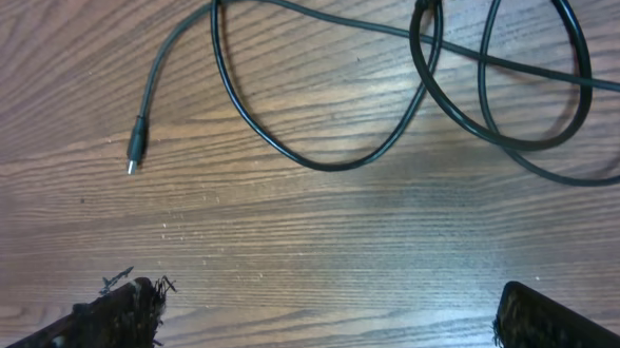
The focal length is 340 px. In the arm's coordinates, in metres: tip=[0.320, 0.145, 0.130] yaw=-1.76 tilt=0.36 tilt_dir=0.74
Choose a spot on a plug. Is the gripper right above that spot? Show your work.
Plug: at (139, 132)
Spot straight below the gripper: (396, 182)
Offset right in the picture ≈ -0.205 m
Offset up in the picture ≈ 0.026 m
Picture right, in the arm's axes = (cos(yaw), sin(yaw)) = (cos(-1.76), sin(-1.76)) = (-0.188, -0.982)
Picture up, in the arm's axes = (-sin(yaw), cos(yaw)) = (0.982, -0.188)
Move = offset right × picture right + offset up × picture up = -0.205 × (-0.188, -0.982) + 0.026 × (0.982, -0.188) = (0.064, 0.196) m
New position = tip + move = (0.320, 0.145) + (0.064, 0.196) = (0.384, 0.341) m
Length of the move = √(0.064² + 0.196²) = 0.206 m
Lined up (within 0.02 m)? 0.206 ≥ 0.02, so no
